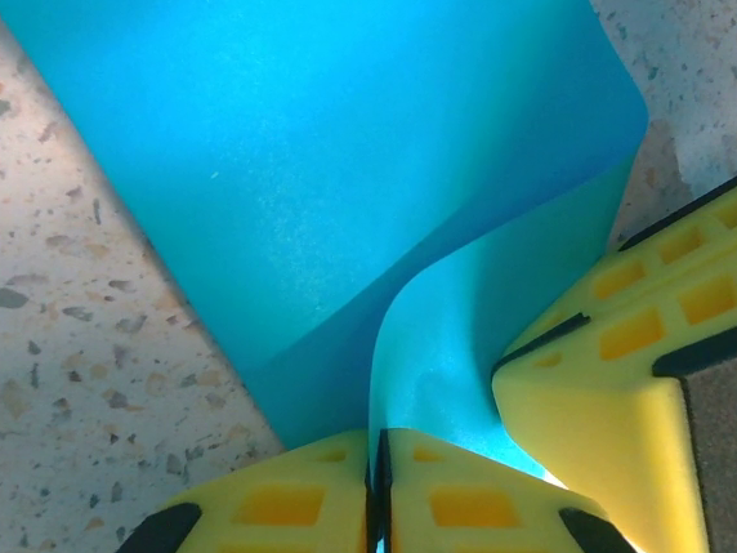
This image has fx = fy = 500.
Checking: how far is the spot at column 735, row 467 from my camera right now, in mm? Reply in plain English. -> From the viewpoint of this photo, the spot at column 735, row 467 is 61 mm away.
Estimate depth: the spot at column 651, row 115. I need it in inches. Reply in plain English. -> The depth of the spot at column 651, row 115 is 4.3 in.
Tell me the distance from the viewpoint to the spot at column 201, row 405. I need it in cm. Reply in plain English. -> The spot at column 201, row 405 has a depth from the camera of 8.3 cm.
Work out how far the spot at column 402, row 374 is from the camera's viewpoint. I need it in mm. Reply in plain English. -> From the viewpoint of this photo, the spot at column 402, row 374 is 92 mm away.
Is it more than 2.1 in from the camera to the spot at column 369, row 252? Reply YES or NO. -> YES.
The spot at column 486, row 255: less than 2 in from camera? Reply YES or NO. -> NO.
